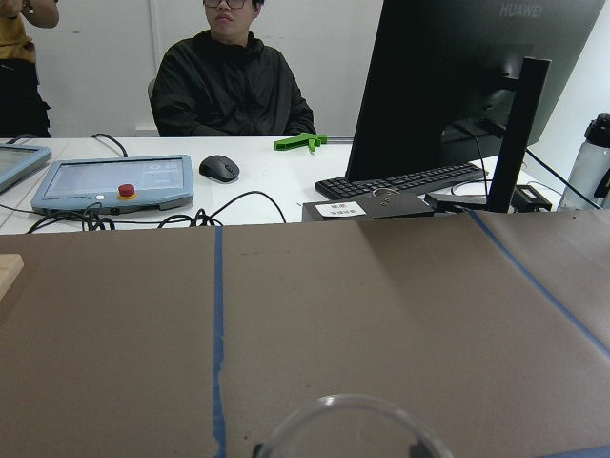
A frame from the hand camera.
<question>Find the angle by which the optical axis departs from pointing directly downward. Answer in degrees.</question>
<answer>59</answer>
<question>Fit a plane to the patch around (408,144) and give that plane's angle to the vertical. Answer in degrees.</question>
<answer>4</answer>
